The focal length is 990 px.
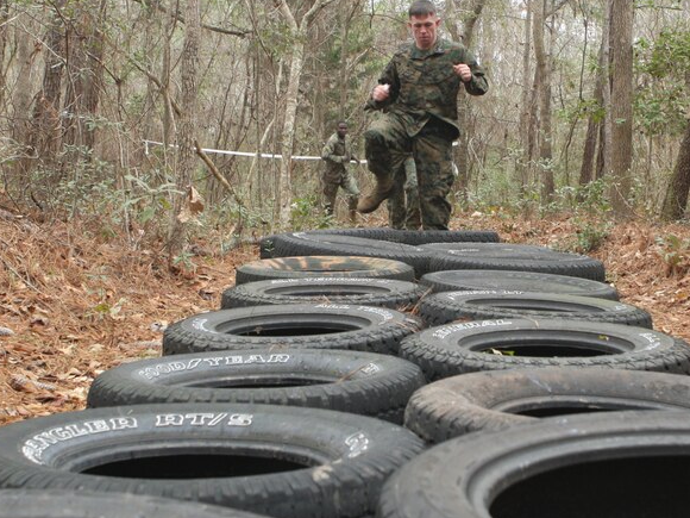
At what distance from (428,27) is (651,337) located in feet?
19.2

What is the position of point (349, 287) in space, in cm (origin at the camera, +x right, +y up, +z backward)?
(3, -16, -560)

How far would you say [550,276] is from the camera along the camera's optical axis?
6.19 meters

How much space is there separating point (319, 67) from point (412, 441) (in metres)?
21.0

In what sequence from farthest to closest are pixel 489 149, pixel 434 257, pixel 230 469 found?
pixel 489 149 → pixel 434 257 → pixel 230 469

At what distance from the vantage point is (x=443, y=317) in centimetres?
468

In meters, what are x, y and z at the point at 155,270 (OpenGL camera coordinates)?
(-1.54, -0.09, -8.18)

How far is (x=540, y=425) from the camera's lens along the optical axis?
7.20 feet

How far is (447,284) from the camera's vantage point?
5.61m

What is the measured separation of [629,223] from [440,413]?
928 cm

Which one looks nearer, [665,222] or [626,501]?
[626,501]

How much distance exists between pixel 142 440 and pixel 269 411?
1.11ft

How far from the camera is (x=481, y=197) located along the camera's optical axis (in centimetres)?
1894

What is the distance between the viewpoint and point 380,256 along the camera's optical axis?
721 cm

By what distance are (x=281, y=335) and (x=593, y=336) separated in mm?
1537

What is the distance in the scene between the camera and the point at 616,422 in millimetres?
2203

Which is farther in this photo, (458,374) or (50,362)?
(50,362)

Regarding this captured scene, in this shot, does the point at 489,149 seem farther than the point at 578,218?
Yes

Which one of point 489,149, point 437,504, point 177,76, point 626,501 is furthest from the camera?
point 489,149

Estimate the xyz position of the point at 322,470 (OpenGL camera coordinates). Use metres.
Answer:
(-0.05, -0.47, -2.23)

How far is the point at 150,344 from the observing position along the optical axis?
6.15 metres

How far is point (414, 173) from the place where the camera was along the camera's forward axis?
10.1 metres

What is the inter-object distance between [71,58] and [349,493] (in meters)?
9.50
